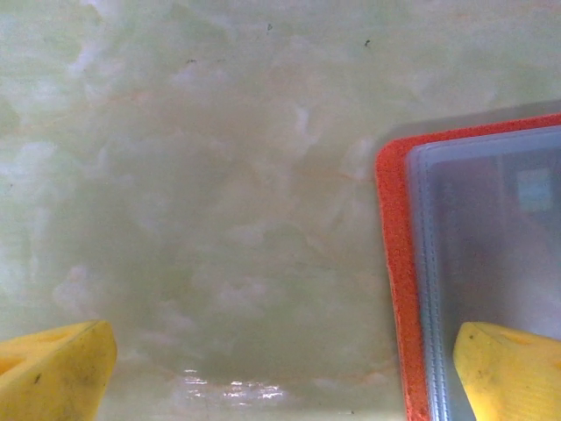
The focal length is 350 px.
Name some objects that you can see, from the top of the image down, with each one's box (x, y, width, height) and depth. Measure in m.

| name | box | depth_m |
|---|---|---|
| red felt mat | [375, 113, 186, 308] | 0.099 |
| clear plastic container | [408, 126, 153, 295] | 0.097 |

